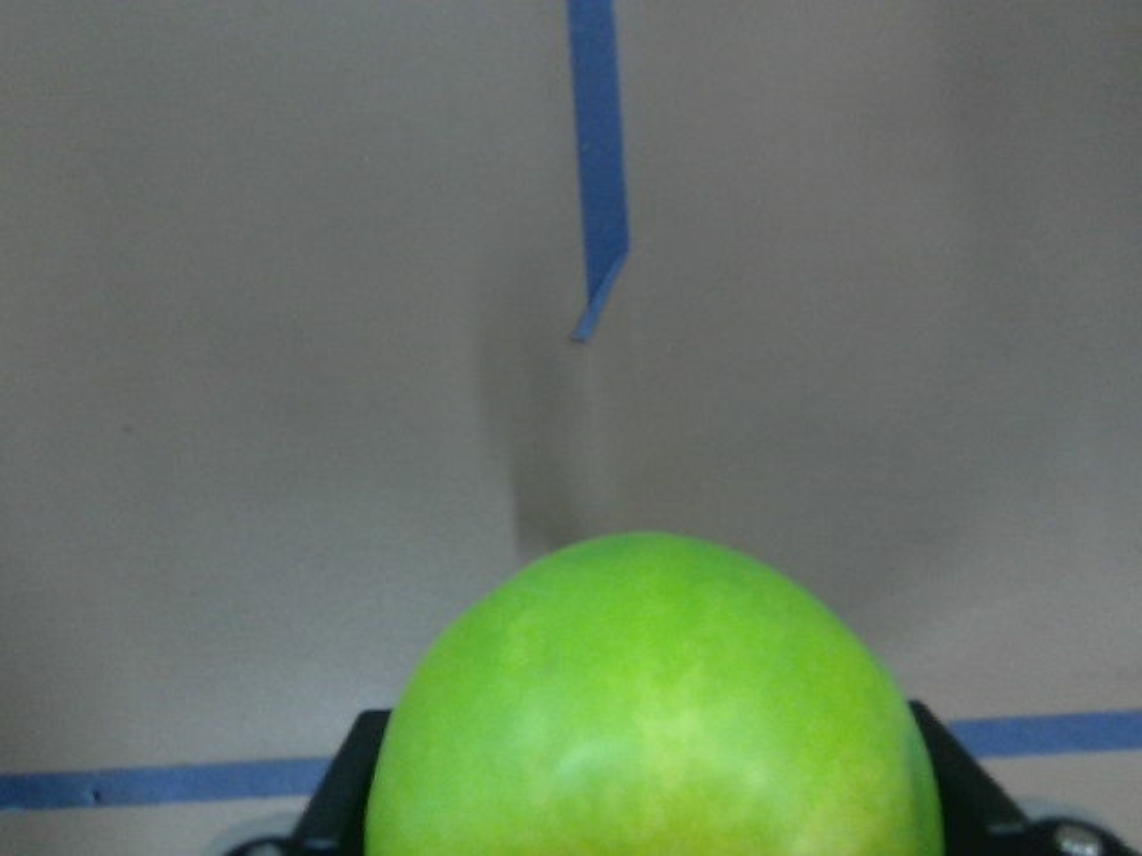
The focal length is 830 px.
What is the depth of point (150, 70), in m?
0.179
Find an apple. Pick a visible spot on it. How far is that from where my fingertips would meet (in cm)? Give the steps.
Where the fingertips would meet: pixel (635, 726), depth ≈ 16.0 cm
Apple: pixel (648, 696), depth ≈ 12.6 cm
Forward = object depth − fingertip depth = 12.6 − 16.0 = -3.4 cm
Right of the fingertips ≈ -0.1 cm
Down from the fingertips ≈ -1.7 cm
Straight-line distance = √(forward² + right² + down²) = √((-3.4)² + (-0.1)² + (-1.7)²) = 3.8 cm
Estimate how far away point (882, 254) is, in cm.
17.5
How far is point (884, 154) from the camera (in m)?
0.173
